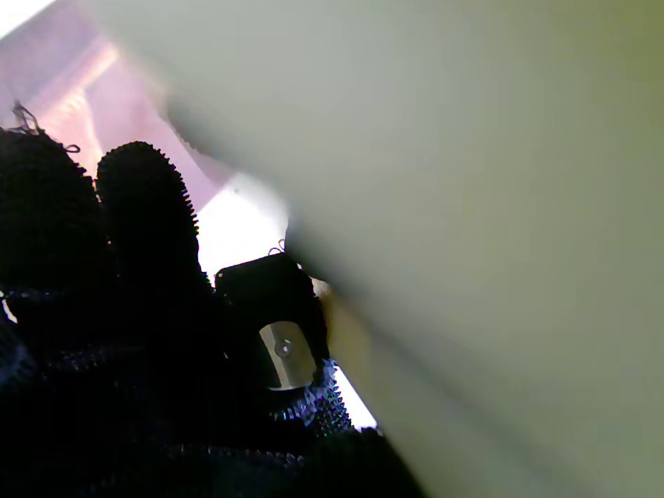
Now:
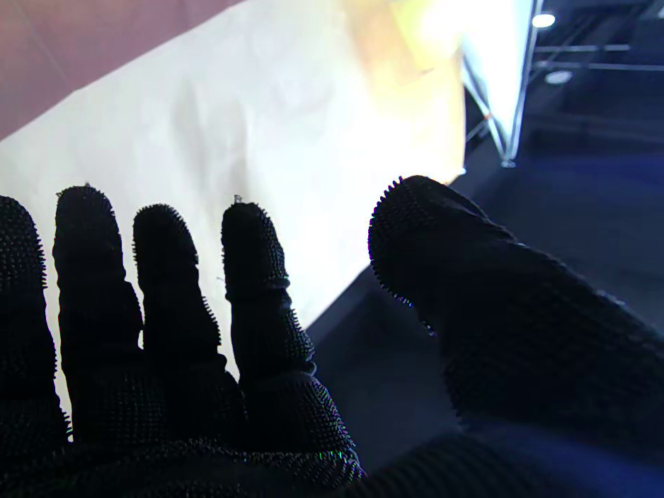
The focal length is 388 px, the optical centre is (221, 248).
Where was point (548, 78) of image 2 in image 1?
out of view
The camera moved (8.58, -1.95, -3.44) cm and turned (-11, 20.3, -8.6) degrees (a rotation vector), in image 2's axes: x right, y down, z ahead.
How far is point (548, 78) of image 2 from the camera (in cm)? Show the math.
Same point in image 1: out of view, so can't triangulate
Depth ≈ 282.9 cm
